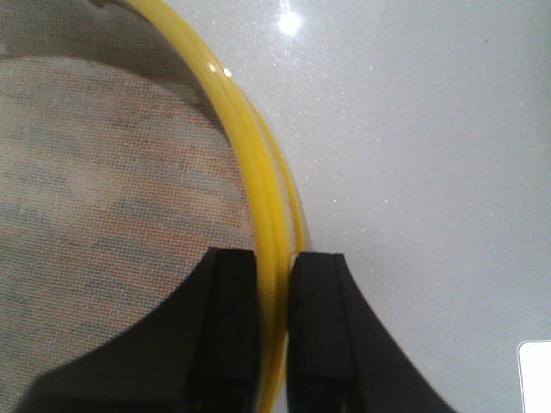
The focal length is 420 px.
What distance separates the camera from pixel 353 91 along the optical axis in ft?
0.578

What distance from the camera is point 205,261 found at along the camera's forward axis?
0.105m

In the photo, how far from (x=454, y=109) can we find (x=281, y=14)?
0.083 metres

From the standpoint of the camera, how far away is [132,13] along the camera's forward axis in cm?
15.5

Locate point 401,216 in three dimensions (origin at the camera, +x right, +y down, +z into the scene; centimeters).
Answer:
(5.0, 1.1, 16.7)

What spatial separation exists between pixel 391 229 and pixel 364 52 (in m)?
0.074

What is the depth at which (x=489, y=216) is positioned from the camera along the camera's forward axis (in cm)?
16.2

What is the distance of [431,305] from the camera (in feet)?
0.532

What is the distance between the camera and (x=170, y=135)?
0.164 m

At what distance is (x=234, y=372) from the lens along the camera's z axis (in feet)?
0.237

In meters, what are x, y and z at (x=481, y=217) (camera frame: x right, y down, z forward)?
(0.079, 0.011, 0.162)

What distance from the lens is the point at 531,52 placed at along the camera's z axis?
166mm

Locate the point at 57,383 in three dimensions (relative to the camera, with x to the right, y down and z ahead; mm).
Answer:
(-33, 29, 63)

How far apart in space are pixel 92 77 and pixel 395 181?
0.128 meters

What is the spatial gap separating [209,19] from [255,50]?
0.026 meters

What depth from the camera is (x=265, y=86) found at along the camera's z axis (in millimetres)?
183

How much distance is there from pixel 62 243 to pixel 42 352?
43mm

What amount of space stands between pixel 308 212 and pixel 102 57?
10.2cm
